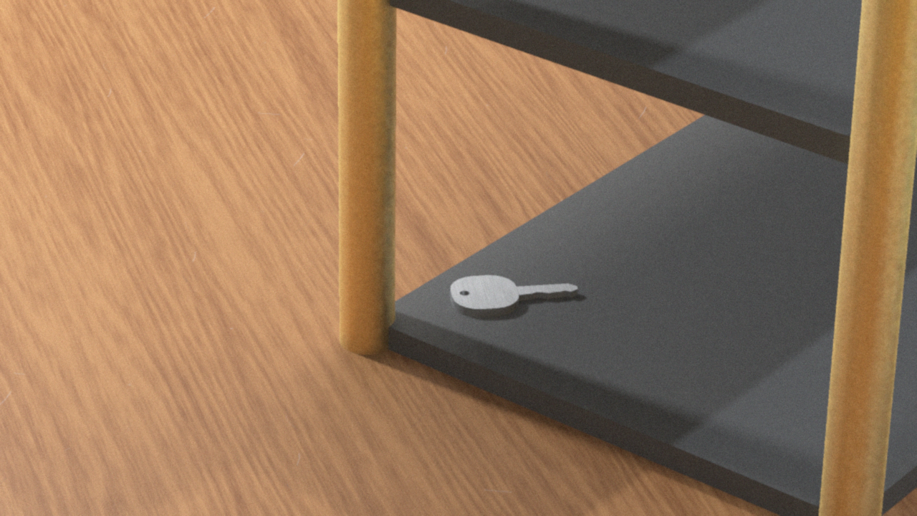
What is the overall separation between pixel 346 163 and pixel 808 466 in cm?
20.7

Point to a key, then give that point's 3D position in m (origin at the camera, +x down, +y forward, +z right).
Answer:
(499, 294), at (0.014, 1.213, 0.016)

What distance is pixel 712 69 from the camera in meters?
1.064

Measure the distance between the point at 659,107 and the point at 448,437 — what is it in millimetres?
295

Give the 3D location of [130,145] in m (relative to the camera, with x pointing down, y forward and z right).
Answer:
(-0.049, 1.352, -0.144)

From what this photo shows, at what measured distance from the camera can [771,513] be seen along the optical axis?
1106 mm

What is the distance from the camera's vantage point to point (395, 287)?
3.926ft

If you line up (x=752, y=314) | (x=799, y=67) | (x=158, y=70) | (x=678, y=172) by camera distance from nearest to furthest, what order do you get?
(x=799, y=67) < (x=752, y=314) < (x=678, y=172) < (x=158, y=70)

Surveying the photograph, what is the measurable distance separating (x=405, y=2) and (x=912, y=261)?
255 mm

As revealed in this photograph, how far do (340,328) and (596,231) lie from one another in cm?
12.7

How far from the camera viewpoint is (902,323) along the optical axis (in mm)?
1206

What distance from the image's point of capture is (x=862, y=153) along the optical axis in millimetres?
1007

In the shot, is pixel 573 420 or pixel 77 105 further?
pixel 77 105

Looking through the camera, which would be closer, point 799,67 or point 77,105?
point 799,67

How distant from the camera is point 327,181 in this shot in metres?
1.326

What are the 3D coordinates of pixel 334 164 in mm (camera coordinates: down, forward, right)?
(-41, 1340, -54)

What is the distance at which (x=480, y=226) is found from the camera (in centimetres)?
129.2

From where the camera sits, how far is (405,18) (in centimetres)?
147.3
